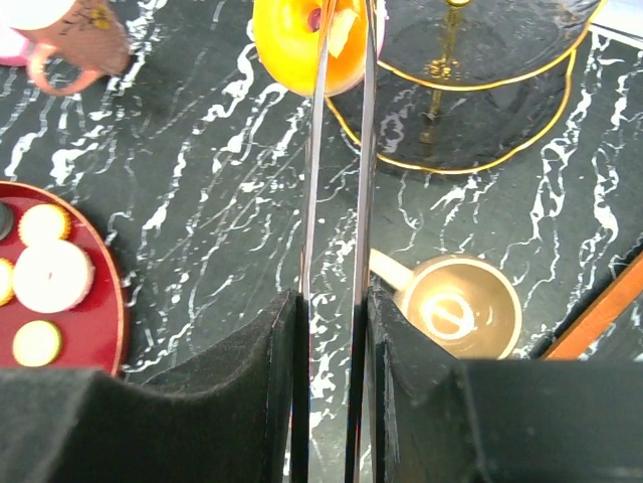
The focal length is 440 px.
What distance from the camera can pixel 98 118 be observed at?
484 millimetres

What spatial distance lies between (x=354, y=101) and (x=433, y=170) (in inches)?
4.24

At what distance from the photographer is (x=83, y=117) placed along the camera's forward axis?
48.7cm

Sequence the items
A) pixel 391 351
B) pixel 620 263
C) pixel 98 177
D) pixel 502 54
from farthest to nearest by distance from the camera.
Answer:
1. pixel 98 177
2. pixel 620 263
3. pixel 502 54
4. pixel 391 351

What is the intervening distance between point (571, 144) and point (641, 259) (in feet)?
0.407

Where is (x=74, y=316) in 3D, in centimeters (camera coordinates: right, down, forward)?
(-24.2, 7.4, 44.6)

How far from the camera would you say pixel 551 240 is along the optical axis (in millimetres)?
390

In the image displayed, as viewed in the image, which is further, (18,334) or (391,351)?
(18,334)

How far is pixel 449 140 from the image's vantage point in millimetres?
419

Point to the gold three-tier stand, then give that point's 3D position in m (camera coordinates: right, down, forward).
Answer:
(460, 169), at (0.135, -0.069, 0.412)

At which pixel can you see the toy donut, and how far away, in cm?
[294,45], 20.6 cm

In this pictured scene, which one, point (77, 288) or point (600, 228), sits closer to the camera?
point (600, 228)

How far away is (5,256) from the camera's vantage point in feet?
1.536

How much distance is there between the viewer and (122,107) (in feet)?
1.581

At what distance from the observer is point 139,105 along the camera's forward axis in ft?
1.573

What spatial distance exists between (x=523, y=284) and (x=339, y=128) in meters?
0.233

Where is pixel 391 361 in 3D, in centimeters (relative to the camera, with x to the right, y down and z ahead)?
(1.3, 2.3, 8.1)

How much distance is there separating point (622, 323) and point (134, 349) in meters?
0.456

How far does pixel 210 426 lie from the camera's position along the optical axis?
0.054 m
